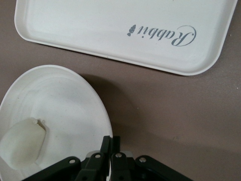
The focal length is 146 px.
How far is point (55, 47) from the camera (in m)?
0.233
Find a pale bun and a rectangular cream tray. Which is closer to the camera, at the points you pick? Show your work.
Pale bun: at (22, 145), depth ≈ 18.1 cm
Rectangular cream tray: at (112, 22), depth ≈ 20.4 cm
Comparison: 18.1 < 20.4
Closer: pale bun
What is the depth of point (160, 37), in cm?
19.0
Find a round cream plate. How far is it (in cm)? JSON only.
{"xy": [64, 102], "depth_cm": 20.9}
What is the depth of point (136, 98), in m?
0.206
